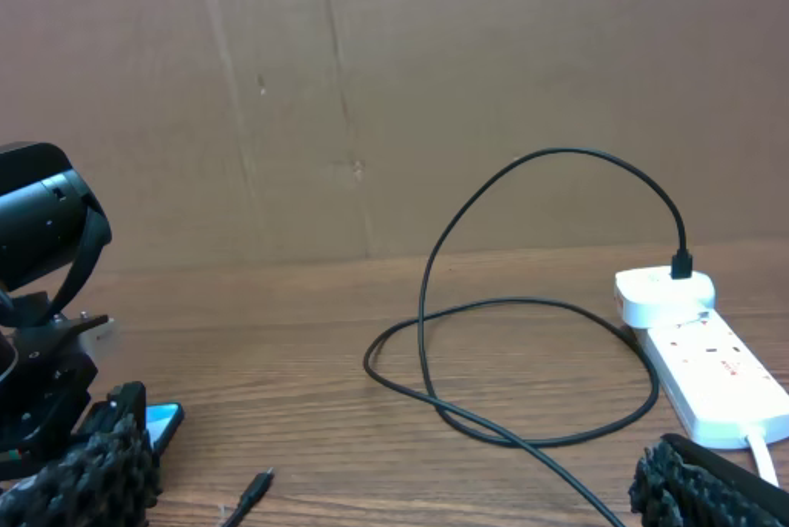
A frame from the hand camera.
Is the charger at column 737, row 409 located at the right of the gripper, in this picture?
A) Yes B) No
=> A)
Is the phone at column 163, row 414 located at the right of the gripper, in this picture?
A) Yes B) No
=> B)
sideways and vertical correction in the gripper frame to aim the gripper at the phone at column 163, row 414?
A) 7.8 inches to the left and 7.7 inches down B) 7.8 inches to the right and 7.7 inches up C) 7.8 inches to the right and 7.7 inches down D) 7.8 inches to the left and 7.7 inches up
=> A)
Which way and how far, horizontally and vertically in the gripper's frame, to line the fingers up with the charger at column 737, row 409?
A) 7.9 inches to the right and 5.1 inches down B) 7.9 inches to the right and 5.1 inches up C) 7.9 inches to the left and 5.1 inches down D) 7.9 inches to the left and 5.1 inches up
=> A)
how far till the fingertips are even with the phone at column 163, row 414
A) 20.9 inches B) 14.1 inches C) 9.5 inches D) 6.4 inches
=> C)
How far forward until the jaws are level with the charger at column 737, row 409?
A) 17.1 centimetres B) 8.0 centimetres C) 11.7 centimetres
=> A)
